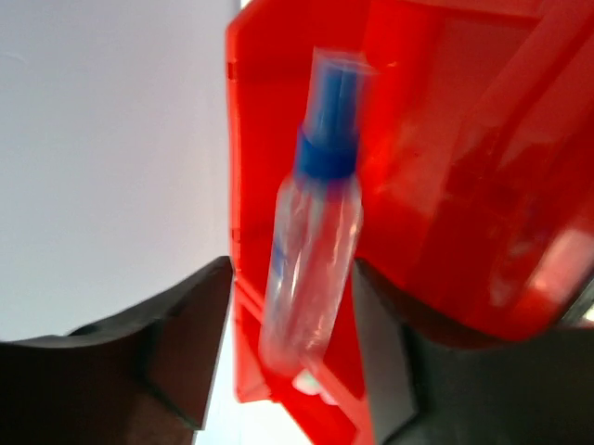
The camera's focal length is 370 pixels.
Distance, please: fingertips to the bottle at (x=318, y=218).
2.9 cm
